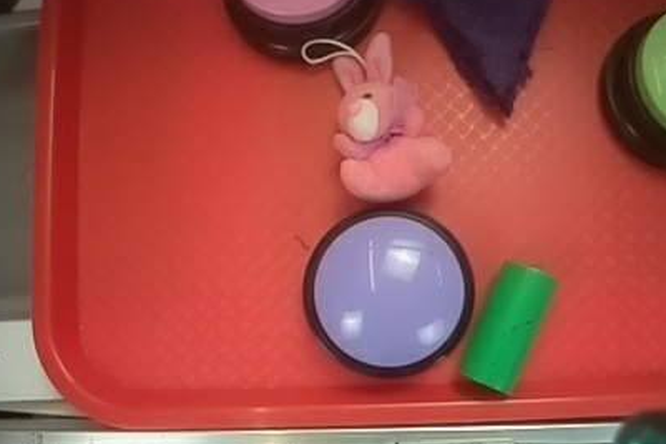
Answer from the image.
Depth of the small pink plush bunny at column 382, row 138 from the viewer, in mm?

255 millimeters

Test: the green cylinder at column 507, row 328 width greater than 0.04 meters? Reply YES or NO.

NO

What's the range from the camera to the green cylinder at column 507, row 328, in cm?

26.2 centimeters

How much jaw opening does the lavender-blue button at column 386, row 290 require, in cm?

8.0 centimeters

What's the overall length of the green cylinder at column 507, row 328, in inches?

2.4 inches

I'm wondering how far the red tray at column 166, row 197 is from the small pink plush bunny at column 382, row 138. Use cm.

12.1 centimeters

